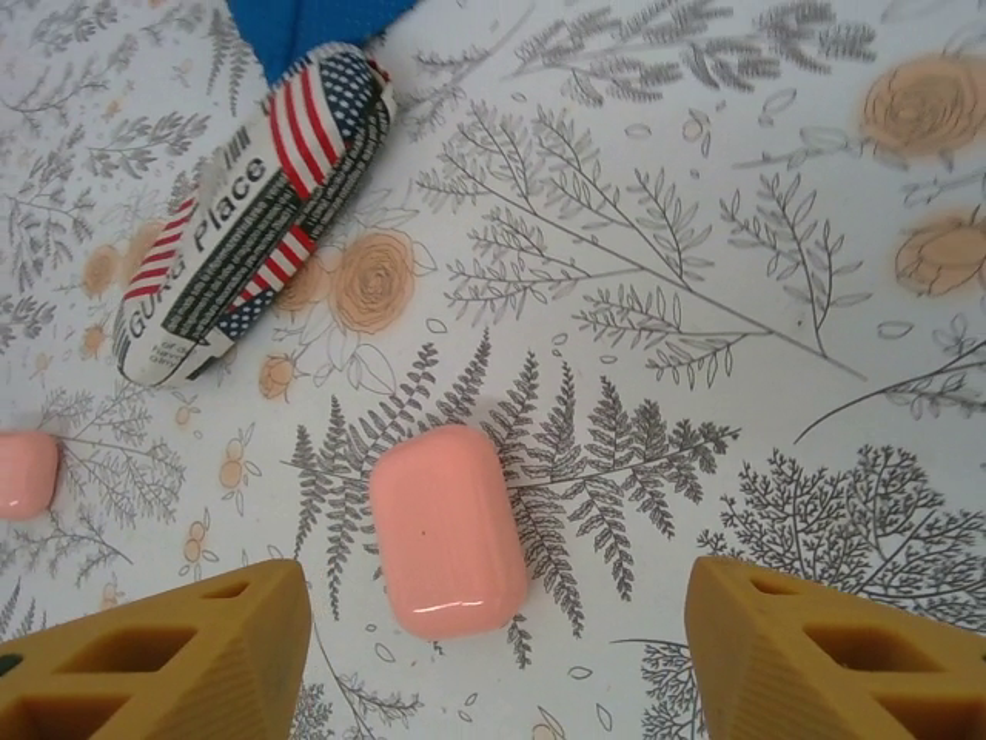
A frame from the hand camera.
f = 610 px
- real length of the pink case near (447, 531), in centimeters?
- 5.8 centimeters
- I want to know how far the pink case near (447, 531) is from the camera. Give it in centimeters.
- 16.8 centimeters
